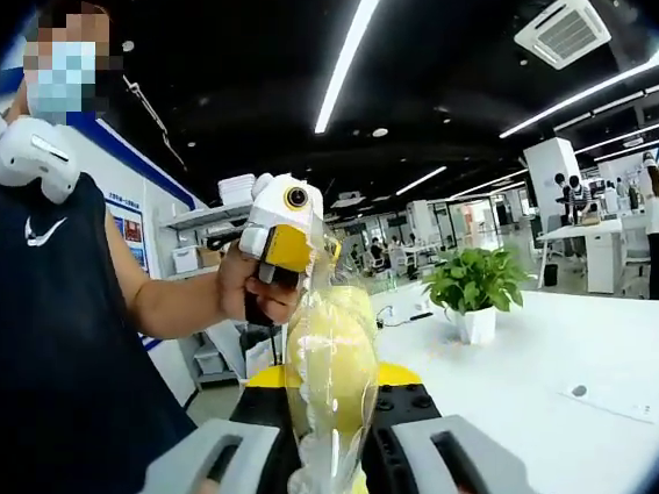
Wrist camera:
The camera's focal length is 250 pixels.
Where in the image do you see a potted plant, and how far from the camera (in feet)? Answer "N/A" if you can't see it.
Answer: <473, 288>, 1.9 ft
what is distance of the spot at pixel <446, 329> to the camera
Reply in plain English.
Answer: Maybe 2.8 ft.
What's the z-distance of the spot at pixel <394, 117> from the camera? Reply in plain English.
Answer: 9.6 ft from the camera.
